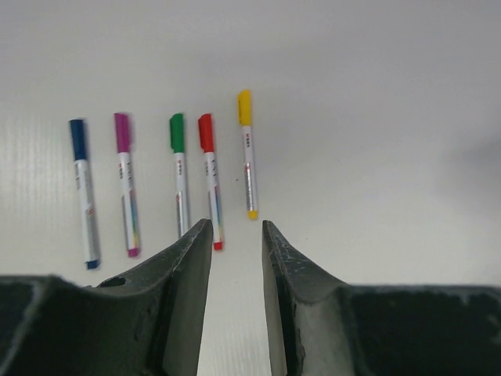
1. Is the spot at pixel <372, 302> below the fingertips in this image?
yes
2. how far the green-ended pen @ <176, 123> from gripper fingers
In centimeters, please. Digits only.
19.9
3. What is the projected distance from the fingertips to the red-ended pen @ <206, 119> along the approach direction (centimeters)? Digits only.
18.1
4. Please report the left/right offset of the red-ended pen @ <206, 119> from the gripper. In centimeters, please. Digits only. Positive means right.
-4.9
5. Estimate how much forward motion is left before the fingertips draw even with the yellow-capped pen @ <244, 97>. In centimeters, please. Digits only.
21.5
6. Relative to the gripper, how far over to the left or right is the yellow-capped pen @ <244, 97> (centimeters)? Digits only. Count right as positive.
-1.0
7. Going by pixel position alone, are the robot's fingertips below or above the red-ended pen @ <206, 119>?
below
